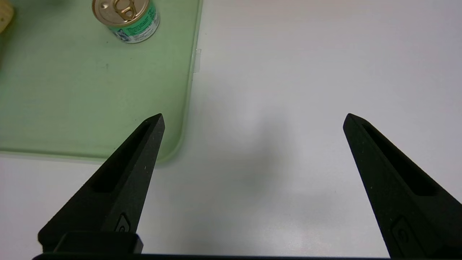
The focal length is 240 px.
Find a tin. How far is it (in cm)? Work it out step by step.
Location: (129, 16)
Edges: (100, 21), (158, 21)
Apparent size = 158 − 100 = 58 px
Real size ≈ 6.4 cm
Depth = focal length × real size ÷ apparent size = 240 × 6.4 ÷ 58 = 26.5 cm
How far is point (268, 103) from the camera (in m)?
0.261
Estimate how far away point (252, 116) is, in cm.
25.7
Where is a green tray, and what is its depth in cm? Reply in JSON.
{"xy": [87, 83], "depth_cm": 27.6}
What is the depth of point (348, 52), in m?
0.276
